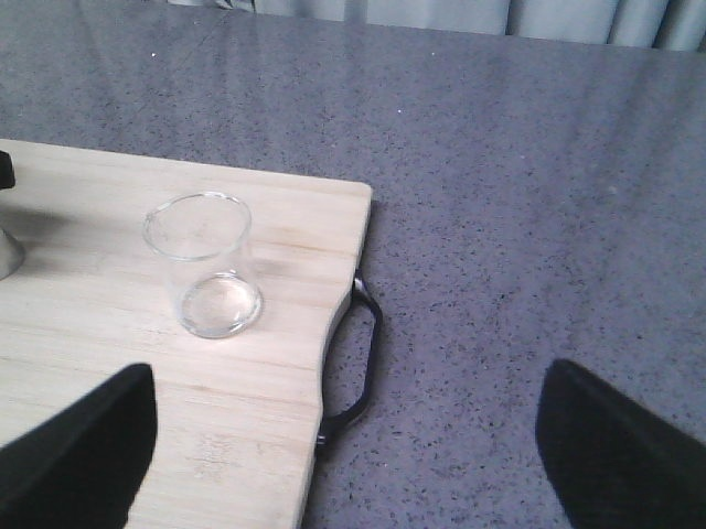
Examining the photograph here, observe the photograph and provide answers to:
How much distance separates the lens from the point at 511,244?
1.194ft

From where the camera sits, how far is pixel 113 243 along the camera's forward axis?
33.3cm

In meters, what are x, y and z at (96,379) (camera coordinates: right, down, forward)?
(-0.126, 0.061, 0.263)

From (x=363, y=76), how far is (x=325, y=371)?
0.347m

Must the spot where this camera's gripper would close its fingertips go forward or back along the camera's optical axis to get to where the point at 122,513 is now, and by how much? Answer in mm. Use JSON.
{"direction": "back", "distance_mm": 30}

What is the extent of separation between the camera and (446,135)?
463 mm

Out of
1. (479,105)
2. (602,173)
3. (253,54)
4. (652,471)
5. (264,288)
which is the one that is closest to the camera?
(652,471)

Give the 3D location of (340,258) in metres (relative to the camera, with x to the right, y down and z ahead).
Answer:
(-0.010, 0.004, 0.326)

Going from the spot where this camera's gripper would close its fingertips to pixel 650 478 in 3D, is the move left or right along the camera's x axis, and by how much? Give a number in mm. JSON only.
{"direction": "right", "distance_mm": 39}

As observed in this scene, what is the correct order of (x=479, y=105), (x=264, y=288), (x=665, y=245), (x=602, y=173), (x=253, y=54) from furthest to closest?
(x=253, y=54) > (x=479, y=105) > (x=602, y=173) > (x=665, y=245) > (x=264, y=288)

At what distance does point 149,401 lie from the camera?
9.7 centimetres

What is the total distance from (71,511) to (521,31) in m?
0.666

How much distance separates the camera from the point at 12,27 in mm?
598

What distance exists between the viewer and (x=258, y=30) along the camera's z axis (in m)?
0.614

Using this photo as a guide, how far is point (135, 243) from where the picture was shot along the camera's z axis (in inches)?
13.11

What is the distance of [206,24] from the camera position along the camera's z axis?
2.032ft

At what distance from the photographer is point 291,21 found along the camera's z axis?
632 mm

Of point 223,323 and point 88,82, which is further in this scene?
point 88,82

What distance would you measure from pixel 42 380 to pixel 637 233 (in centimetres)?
37.0

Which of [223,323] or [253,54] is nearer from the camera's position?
[223,323]

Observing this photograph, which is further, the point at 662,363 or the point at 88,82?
the point at 88,82

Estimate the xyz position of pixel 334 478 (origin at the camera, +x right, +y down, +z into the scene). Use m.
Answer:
(-0.010, 0.103, 0.247)

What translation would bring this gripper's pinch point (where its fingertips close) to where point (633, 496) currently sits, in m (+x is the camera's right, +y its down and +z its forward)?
(0.037, 0.001, -0.043)

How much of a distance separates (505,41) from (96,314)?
0.515m

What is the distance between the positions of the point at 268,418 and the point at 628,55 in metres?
0.553

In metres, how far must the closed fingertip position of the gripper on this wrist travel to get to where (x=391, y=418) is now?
0.161

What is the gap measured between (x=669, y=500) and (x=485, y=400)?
0.707 ft
